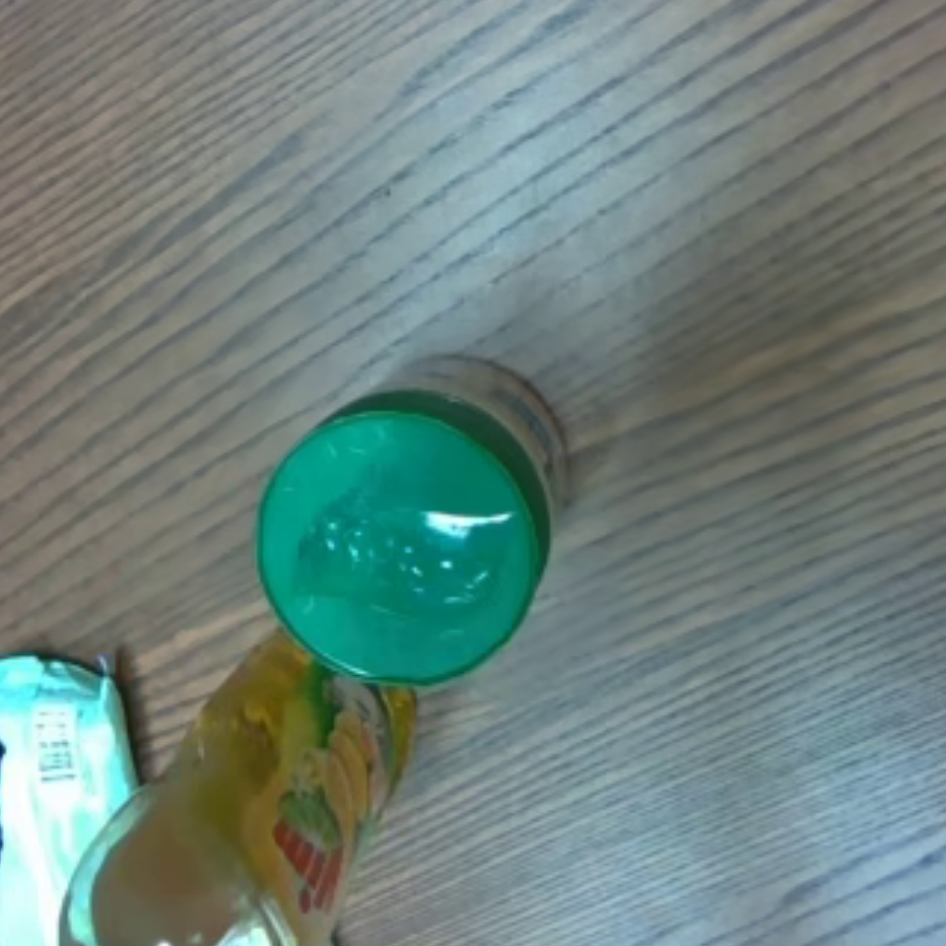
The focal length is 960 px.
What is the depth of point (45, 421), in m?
0.309
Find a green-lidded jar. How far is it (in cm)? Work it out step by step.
Position in the image: (415, 492)
Opposite edges: (322, 422), (518, 619)
Apparent span = √((518 − 322)² + (619 − 422)²) = 278 px
Physical span ≈ 6.1 cm
Distance = focal length × physical span / apparent span = 960 × 6.1 / 278 = 21.1 cm
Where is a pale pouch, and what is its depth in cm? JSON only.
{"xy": [33, 699], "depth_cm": 31.1}
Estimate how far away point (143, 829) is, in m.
0.212
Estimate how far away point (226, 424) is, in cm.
30.1
